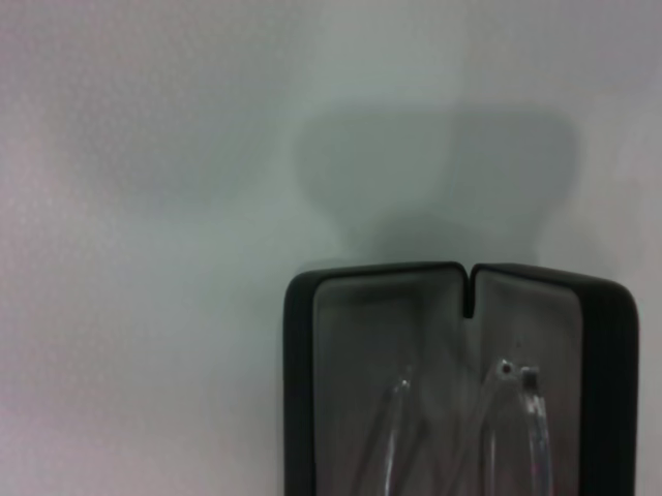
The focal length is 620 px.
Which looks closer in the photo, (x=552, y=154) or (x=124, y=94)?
(x=124, y=94)

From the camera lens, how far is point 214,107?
0.667 ft

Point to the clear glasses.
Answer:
(539,432)

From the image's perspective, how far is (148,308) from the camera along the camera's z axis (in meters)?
0.201

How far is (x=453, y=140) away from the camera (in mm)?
230

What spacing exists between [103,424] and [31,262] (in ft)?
0.181

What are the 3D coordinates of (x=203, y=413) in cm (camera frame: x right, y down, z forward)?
(-4.5, 5.5, 20.9)

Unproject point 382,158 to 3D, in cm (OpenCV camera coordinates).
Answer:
(1.6, -3.2, 22.3)

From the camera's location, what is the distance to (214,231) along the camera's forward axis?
8.11 inches

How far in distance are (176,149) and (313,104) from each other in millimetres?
49

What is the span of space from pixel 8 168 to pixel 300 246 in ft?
0.301

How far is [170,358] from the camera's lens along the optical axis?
0.204 m

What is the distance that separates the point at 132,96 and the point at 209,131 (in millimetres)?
25

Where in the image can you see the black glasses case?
(298, 392)

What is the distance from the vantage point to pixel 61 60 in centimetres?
18.8

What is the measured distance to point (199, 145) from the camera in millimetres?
202

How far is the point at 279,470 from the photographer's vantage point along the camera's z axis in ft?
0.718
